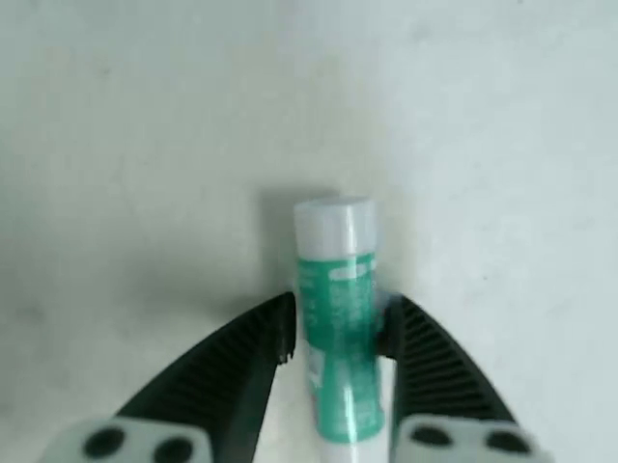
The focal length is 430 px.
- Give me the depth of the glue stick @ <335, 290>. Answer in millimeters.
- Around 128 mm.
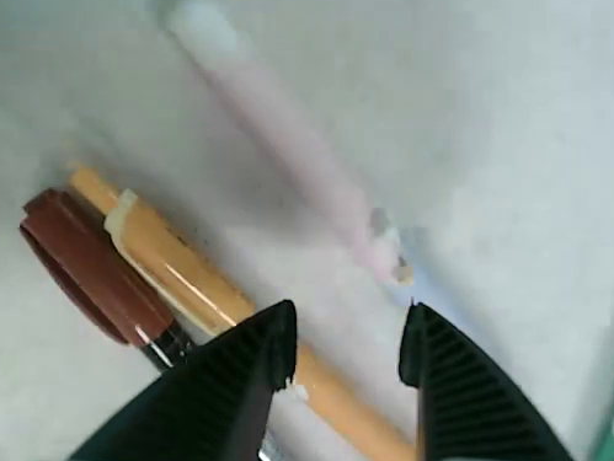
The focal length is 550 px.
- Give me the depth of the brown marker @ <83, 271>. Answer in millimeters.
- Around 137 mm.
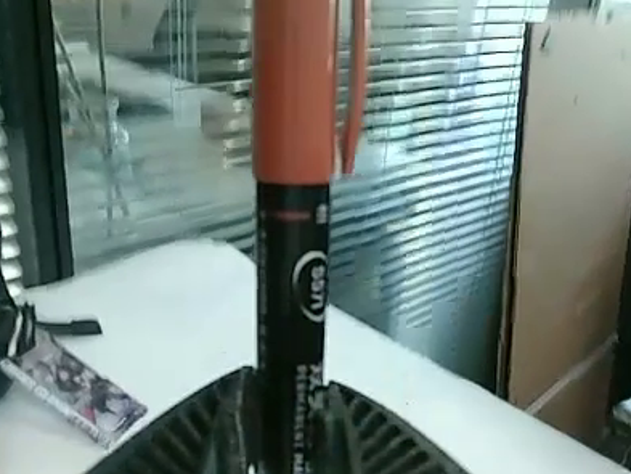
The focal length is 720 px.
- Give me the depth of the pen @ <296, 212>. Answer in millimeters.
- Around 119 mm.
